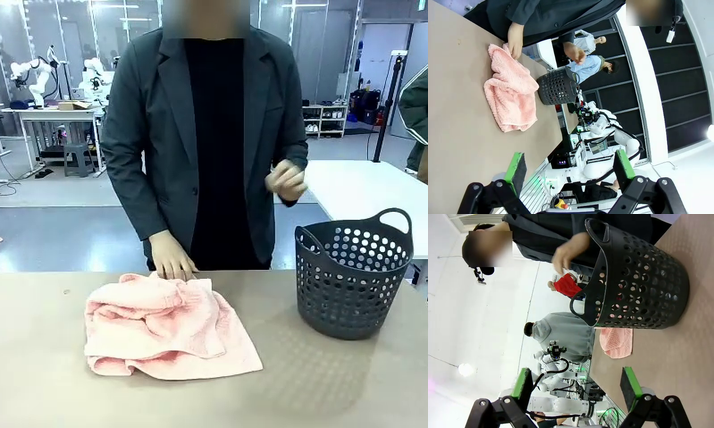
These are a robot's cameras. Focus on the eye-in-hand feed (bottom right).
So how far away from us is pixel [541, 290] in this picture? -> 4.694m
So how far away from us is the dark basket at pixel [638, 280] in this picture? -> 0.266m
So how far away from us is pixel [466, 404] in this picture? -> 3.308m
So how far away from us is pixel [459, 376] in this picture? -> 3.974m
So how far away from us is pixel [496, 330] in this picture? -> 4.430m
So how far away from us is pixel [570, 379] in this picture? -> 2.322m
